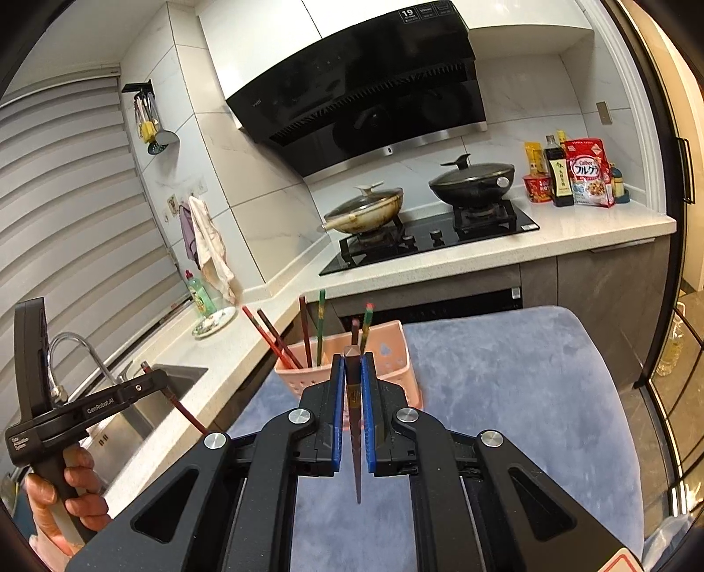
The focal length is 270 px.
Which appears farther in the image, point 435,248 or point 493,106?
point 493,106

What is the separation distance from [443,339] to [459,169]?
0.612m

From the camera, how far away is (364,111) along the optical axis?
0.906 m

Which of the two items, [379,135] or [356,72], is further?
[379,135]

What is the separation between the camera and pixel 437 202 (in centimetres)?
116.7

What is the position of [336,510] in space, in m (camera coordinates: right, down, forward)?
(-0.023, 0.285, 0.280)

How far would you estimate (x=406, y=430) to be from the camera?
0.234ft

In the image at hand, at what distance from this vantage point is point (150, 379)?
0.611 ft

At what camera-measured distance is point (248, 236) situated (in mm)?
897

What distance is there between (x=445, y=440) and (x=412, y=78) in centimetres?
105.5

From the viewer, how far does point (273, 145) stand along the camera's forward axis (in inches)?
40.46

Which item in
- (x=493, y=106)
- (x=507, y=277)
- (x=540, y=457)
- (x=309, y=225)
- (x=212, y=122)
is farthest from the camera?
(x=309, y=225)

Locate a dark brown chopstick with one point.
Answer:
(355, 440)

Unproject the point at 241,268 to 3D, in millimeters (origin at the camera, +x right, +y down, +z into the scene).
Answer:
(-411, -101, 940)

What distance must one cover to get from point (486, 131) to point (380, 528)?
52.46 inches

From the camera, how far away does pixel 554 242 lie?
22.34 inches

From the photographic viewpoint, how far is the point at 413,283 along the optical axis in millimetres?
767

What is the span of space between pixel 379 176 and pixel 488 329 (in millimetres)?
947
